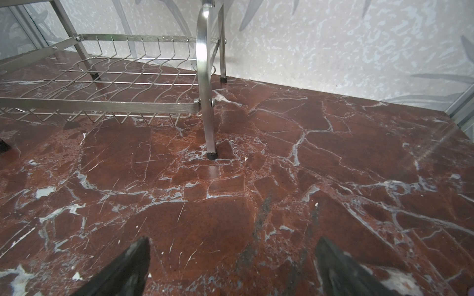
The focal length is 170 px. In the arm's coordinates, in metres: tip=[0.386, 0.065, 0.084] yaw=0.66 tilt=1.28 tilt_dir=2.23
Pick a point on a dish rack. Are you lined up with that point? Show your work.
Dish rack: pixel (117, 86)
Spot straight below the gripper: (227, 278)
Gap right in the image ≈ -0.255 m
Gap up in the image ≈ 0.342 m
Image right, in the arm's axes = (cos(yaw), sin(yaw)) = (cos(0.66), sin(0.66)) = (0.790, 0.613)
Image up, in the arm's axes = (-sin(yaw), cos(yaw)) = (-0.613, 0.790)
Move = gap right * image right + gap up * image up = -0.255 * (0.790, 0.613) + 0.342 * (-0.613, 0.790) = (-0.411, 0.114) m
New position = tip + move = (0.386, 0.065) + (-0.411, 0.114) = (-0.025, 0.179) m
Distance to move = sqrt((-0.411)^2 + 0.114^2) = 0.427 m
Lined up (within 0.02 m)? 0.427 >= 0.02, so no
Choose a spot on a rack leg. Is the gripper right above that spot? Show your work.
Rack leg: pixel (221, 31)
Spot straight below the gripper: (227, 278)
Gap right in the image ≈ -0.014 m
Gap up in the image ≈ 0.359 m
Image right, in the arm's axes = (cos(yaw), sin(yaw)) = (cos(0.66), sin(0.66)) = (0.790, 0.613)
Image up, in the arm's axes = (-sin(yaw), cos(yaw)) = (-0.613, 0.790)
Move = gap right * image right + gap up * image up = -0.014 * (0.790, 0.613) + 0.359 * (-0.613, 0.790) = (-0.231, 0.275) m
New position = tip + move = (0.386, 0.065) + (-0.231, 0.275) = (0.155, 0.340) m
Distance to move = sqrt((-0.231)^2 + 0.275^2) = 0.359 m
Lined up (within 0.02 m)? 0.359 >= 0.02, so no
